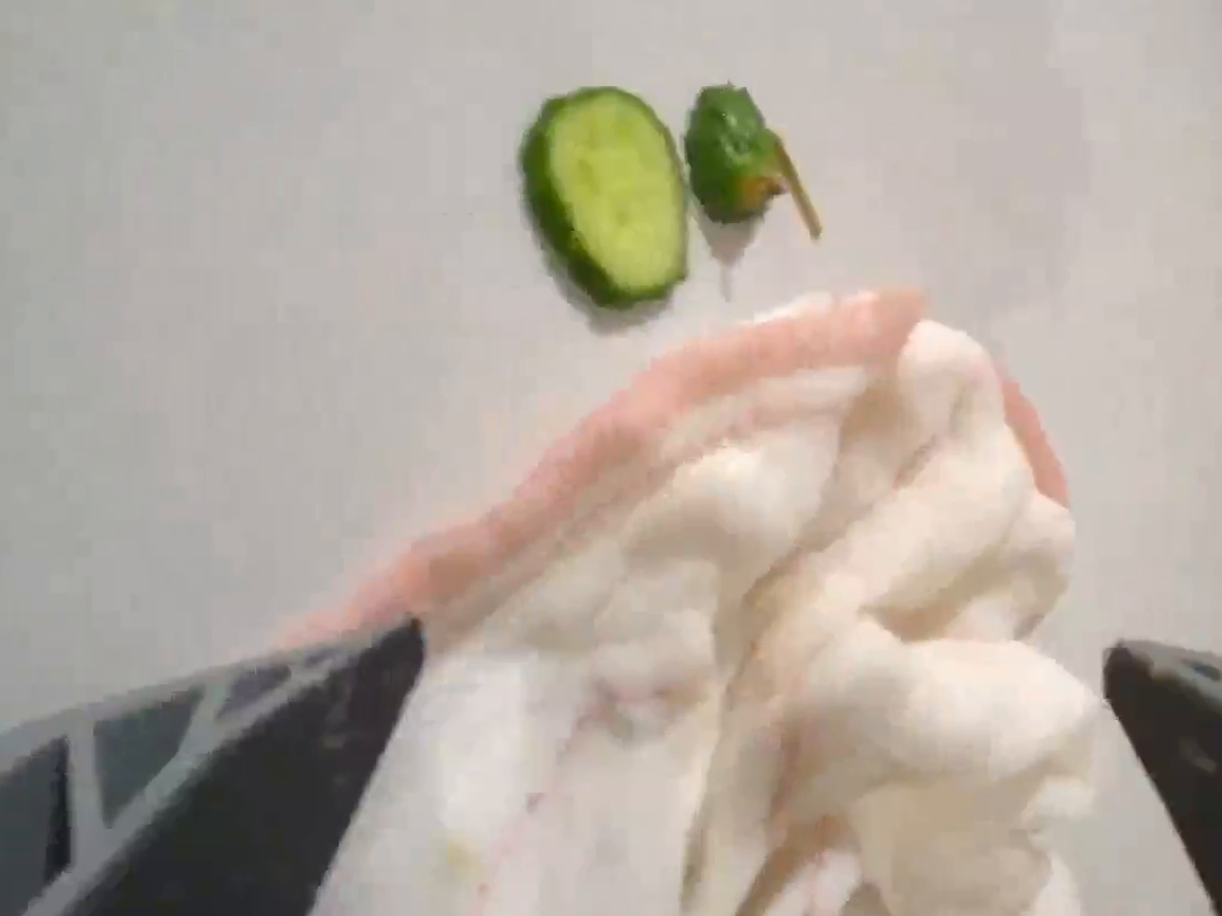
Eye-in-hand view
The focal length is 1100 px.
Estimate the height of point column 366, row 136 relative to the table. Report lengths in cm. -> 0.0 cm.
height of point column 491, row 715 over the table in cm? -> 2.1 cm.
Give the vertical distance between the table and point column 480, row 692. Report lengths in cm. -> 1.9 cm.
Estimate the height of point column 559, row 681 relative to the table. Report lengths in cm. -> 2.7 cm.
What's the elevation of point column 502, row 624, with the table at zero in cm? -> 2.1 cm.
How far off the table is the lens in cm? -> 11.4 cm.
